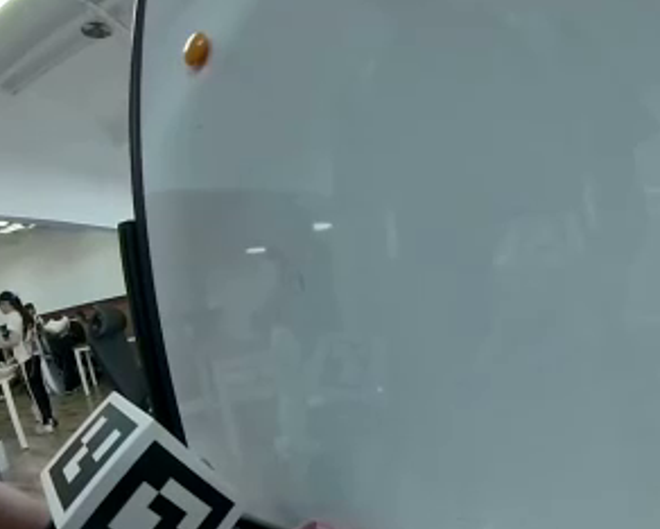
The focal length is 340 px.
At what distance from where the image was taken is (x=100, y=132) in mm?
3713

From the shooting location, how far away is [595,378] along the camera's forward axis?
12.7cm

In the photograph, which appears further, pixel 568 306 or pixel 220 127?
pixel 220 127

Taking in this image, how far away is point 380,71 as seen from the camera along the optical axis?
193 millimetres

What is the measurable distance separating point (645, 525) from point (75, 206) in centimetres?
485.9

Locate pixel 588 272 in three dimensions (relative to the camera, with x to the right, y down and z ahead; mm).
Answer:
(115, -3, 132)

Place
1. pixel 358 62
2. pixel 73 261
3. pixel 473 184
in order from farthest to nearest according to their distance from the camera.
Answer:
pixel 73 261 → pixel 358 62 → pixel 473 184

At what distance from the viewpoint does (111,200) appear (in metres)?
4.105

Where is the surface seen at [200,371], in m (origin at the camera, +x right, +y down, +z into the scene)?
(-0.125, 0.097, 0.302)

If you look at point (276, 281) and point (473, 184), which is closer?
point (473, 184)

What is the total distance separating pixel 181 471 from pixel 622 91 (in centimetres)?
26.5

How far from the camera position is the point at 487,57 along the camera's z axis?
15.9 cm

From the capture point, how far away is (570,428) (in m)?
0.130

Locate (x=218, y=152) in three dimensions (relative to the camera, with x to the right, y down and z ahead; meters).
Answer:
(-0.088, -0.091, 0.274)

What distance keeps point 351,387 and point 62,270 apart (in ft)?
16.442

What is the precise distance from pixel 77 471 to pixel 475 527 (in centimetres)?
22.4

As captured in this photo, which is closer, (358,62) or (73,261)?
(358,62)

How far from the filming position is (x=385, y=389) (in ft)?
0.629

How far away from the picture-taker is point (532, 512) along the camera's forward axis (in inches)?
5.31

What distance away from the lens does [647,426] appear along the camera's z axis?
0.356ft

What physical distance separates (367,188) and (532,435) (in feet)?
0.529

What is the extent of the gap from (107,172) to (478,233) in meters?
4.907

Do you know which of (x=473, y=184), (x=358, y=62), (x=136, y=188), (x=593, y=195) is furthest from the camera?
(x=136, y=188)
